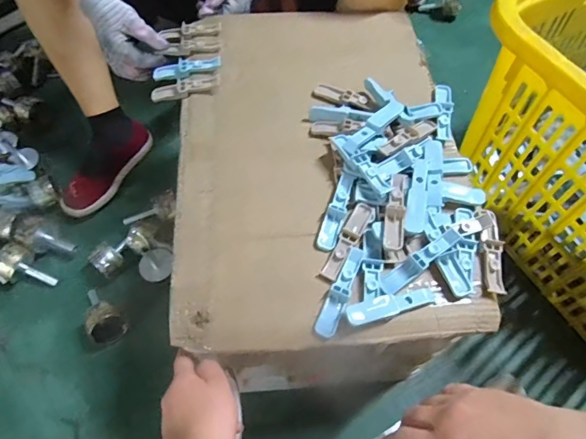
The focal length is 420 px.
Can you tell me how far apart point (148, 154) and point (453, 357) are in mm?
737

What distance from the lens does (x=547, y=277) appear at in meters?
0.751

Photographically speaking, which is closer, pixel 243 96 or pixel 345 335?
pixel 345 335

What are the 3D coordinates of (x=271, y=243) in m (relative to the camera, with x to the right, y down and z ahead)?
(-0.025, 0.028, 0.484)

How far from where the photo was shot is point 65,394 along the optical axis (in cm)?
68.1

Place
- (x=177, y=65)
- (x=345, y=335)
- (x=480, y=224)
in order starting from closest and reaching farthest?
1. (x=345, y=335)
2. (x=480, y=224)
3. (x=177, y=65)

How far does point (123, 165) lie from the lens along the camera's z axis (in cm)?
88.7

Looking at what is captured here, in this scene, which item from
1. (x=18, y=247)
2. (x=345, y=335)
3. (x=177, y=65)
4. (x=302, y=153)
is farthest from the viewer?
(x=18, y=247)

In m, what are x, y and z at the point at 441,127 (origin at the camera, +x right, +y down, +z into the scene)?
(0.194, -0.120, 0.547)

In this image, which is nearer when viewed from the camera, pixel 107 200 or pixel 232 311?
pixel 232 311

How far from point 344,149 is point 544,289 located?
527 millimetres

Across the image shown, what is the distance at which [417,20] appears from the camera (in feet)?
4.103

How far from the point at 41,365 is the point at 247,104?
0.554 meters

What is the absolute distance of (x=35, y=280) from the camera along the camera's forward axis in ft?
2.571

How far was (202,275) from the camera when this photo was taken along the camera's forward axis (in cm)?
45.5

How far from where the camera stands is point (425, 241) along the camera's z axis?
46.6cm

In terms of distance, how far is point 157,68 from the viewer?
0.621 metres

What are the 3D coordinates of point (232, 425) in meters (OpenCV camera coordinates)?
(-0.055, 0.187, 0.380)

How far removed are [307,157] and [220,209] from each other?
0.436 ft

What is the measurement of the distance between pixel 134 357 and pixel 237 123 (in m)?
0.461

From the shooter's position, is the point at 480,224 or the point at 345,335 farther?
the point at 480,224

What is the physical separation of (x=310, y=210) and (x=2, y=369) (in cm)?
60.4

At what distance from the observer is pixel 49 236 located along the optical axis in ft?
2.598
